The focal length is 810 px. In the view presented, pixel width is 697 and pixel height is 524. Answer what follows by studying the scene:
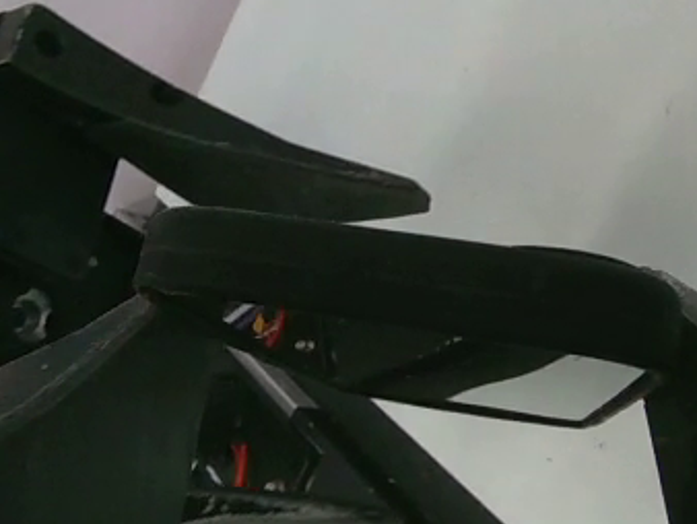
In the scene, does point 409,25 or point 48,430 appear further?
point 409,25

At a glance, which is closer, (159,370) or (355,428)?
(159,370)

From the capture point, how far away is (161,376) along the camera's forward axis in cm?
12.4

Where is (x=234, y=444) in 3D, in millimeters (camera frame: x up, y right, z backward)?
(-127, -79, -589)

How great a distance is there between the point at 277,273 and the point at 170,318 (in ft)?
0.083

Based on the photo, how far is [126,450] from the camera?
112mm

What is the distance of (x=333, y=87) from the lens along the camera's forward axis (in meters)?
0.624

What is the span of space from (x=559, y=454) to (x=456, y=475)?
0.070 m

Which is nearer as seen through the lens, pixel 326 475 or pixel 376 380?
pixel 376 380

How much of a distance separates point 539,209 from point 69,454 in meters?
0.387

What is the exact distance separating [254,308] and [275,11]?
0.637 m

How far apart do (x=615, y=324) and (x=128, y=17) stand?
74.9 centimetres

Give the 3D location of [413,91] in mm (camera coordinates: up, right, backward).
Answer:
(118, 45, -552)

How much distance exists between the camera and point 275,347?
13.4cm

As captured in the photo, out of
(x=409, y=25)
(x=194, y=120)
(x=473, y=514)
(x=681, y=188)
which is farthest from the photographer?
(x=409, y=25)

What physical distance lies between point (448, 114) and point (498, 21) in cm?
6.8

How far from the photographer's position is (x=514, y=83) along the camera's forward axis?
1.593ft

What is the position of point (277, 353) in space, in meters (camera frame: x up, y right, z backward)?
(-0.015, -0.011, -0.137)

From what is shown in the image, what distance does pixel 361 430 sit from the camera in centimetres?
53.0

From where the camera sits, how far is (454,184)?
0.506 meters

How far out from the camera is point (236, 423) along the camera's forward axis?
59.1cm

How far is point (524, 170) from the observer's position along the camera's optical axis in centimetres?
46.5

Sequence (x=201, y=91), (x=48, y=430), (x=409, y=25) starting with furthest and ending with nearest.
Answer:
(x=201, y=91)
(x=409, y=25)
(x=48, y=430)
